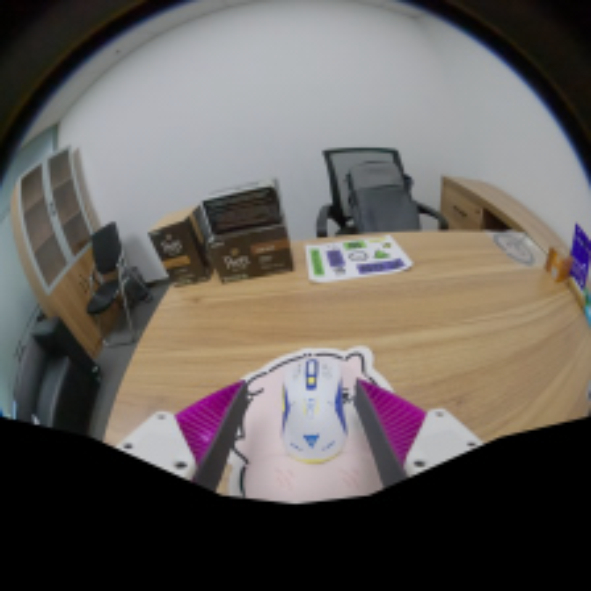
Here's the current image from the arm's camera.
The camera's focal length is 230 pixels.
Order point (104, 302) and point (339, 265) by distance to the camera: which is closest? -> Point (339, 265).
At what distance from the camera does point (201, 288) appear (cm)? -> 45.9 cm.
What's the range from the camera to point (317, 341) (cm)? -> 31.0 cm.
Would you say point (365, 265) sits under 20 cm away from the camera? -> No.
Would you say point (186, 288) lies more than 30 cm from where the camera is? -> Yes.
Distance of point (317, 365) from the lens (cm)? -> 24.5 cm.
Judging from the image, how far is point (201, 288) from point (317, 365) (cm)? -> 32.1 cm.
